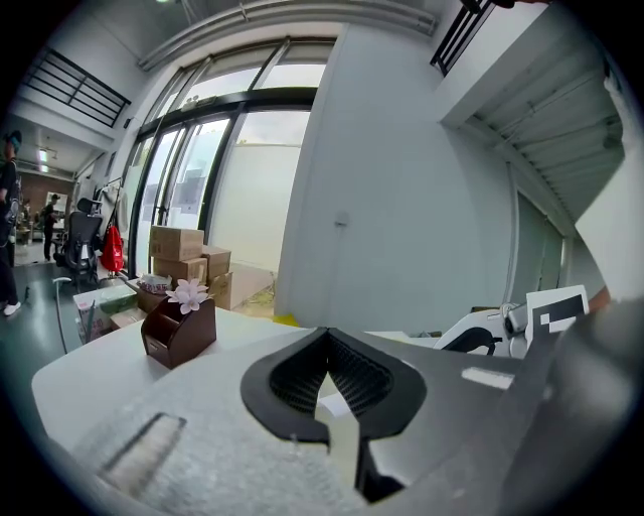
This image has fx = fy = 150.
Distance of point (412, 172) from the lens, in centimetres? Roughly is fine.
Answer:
97 cm
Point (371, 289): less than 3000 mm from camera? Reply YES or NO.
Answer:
YES
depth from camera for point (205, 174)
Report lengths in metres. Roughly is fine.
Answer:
1.29 m
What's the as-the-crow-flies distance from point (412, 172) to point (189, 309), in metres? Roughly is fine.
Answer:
1.40 m
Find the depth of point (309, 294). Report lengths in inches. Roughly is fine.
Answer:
40 in
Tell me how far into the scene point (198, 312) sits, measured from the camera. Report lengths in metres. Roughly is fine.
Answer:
0.25 m
